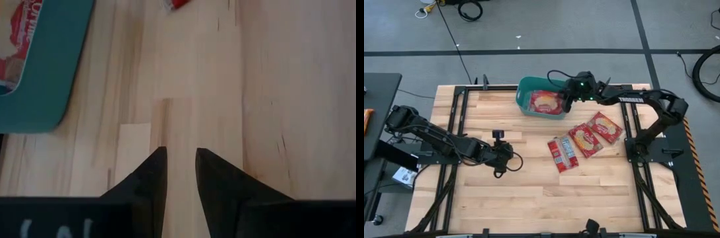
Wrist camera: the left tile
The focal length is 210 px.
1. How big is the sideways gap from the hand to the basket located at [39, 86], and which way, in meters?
Left 0.163 m.
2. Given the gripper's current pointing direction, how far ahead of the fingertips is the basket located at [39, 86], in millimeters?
157 mm.
